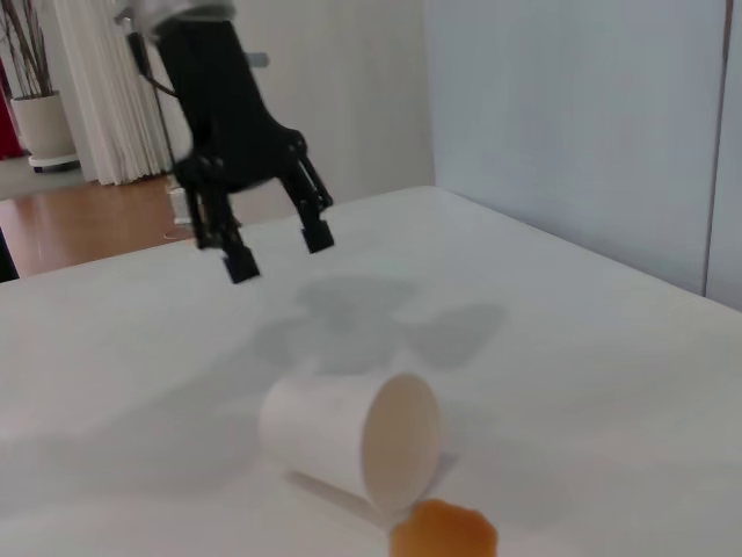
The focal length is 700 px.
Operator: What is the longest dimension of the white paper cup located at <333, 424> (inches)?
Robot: 3.9 inches.
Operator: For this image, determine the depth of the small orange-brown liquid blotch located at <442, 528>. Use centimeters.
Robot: About 35.5 centimeters from the camera.
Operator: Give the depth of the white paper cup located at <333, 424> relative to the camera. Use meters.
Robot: Looks like 0.358 meters.
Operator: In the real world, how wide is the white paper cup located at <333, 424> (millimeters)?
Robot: Best guess: 58 millimeters.
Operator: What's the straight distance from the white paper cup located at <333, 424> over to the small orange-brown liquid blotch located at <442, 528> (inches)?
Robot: It's about 3.0 inches.
